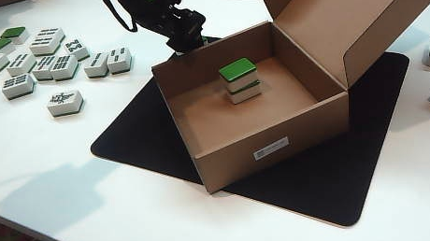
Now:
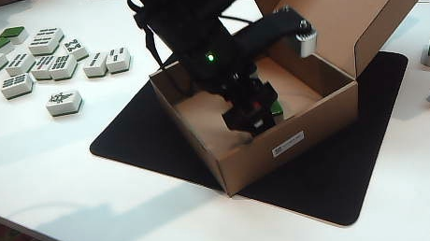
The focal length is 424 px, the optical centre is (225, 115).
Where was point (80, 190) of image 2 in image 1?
[80, 190]
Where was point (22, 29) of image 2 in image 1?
[24, 29]
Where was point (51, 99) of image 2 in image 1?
[52, 99]
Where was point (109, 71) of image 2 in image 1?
[110, 71]
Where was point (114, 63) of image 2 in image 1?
[115, 63]
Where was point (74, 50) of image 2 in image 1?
[75, 51]
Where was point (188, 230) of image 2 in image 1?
[188, 230]
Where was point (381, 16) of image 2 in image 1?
[382, 16]
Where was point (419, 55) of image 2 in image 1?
[420, 55]
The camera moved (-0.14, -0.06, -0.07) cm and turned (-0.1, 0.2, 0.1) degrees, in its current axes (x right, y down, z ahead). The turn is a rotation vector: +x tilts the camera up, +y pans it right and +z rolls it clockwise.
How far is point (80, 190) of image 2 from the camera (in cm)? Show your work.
In image 1: (80, 190)
Lens distortion: small
Corrected for the turn = (80, 190) rotated by (0.1, -0.2, -0.1) degrees = (79, 190)
Shift in x = 79 − 80 = -1 px, too small to triangulate
Depth by eye ≈ 53.5 cm
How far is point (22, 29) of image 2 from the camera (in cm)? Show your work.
In image 1: (24, 29)
Lens distortion: small
Corrected for the turn = (24, 29) rotated by (0.1, -0.2, -0.1) degrees = (22, 28)
Shift in y = 28 − 29 = -1 px, too small to triangulate
Depth by eye ≈ 88.2 cm
